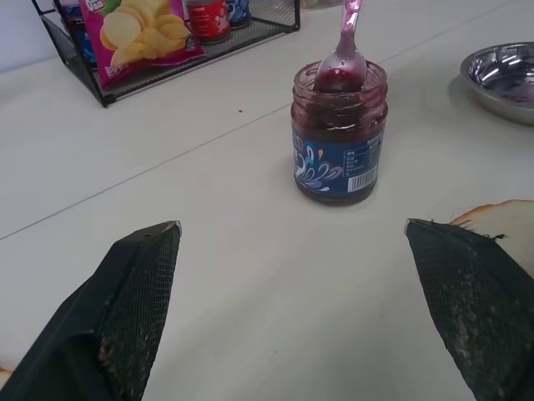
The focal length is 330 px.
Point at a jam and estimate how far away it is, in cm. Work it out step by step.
Pixel: (340, 134)
Endpoints: (293, 133), (383, 132)
Size in pixels = √((383 - 293)² + (133 - 132)²) = 90 px
Real size ≈ 5.3 cm
Depth = focal length × real size / size in pixels = 330 × 5.3 / 90 = 19.4 cm
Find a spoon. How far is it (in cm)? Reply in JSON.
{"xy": [344, 52], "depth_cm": 17.9}
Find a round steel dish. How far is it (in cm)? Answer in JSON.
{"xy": [502, 77], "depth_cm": 31.0}
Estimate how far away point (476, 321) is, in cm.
6.9
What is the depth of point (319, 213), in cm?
21.8
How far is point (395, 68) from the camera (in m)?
0.360
